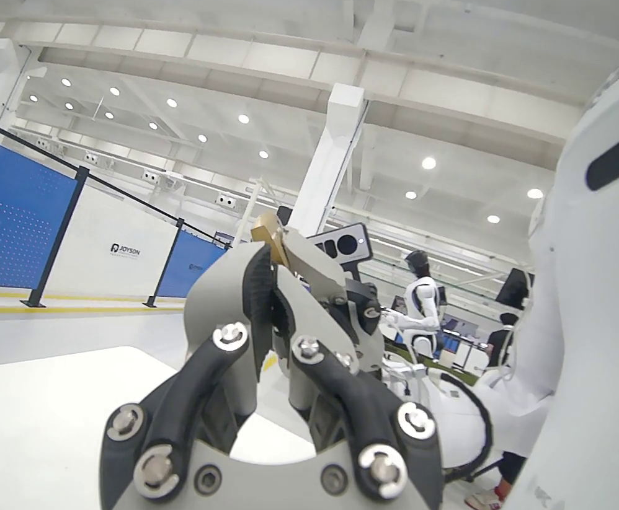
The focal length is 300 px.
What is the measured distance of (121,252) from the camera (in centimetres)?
276.6

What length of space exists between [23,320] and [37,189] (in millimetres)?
903

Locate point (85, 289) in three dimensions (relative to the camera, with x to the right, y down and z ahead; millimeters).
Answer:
(-2051, 306, 2488)

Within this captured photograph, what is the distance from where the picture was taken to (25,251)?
1.875 metres

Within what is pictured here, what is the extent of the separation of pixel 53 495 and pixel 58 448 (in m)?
0.081

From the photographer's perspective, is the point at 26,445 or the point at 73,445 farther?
the point at 73,445

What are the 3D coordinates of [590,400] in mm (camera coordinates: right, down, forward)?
(176, 90, 183)

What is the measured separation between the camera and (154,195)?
23.661 feet

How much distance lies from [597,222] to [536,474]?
18.0 centimetres

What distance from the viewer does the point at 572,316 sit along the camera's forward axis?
0.771ft

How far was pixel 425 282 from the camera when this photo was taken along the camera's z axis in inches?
99.32

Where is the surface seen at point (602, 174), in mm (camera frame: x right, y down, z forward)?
(212, -58, 222)

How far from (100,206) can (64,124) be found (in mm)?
7424

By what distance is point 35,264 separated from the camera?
1.970m

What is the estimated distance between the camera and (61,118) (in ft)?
23.735

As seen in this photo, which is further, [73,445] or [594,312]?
[73,445]

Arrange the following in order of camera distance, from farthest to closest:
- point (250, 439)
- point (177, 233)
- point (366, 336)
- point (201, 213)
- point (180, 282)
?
point (201, 213) → point (180, 282) → point (177, 233) → point (250, 439) → point (366, 336)

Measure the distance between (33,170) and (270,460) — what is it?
7.896 feet

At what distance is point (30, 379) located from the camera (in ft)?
1.404

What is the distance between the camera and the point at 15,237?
70.20 inches

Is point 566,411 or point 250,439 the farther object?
point 250,439

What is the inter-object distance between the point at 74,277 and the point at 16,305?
534 mm

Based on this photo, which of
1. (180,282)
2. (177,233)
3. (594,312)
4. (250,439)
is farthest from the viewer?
(180,282)
